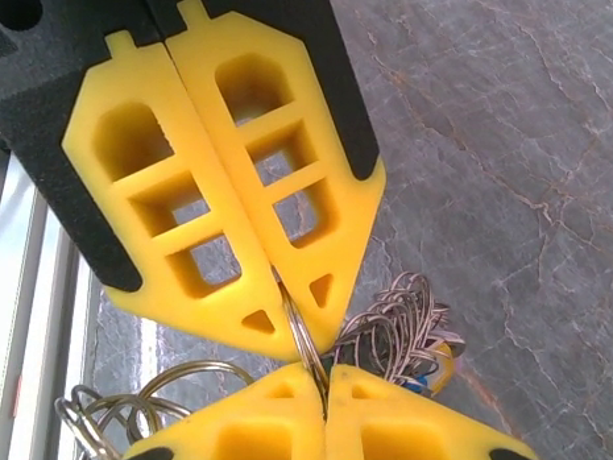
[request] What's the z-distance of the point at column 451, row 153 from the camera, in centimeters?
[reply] 29.7 centimeters
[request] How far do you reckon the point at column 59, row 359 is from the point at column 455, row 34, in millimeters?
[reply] 311 millimeters
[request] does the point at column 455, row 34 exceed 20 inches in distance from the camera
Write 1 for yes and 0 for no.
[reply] 0
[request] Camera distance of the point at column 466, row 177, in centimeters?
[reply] 28.8 centimeters
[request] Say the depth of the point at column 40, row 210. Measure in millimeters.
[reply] 307 millimeters
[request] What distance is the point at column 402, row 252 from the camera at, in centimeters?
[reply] 26.9 centimeters
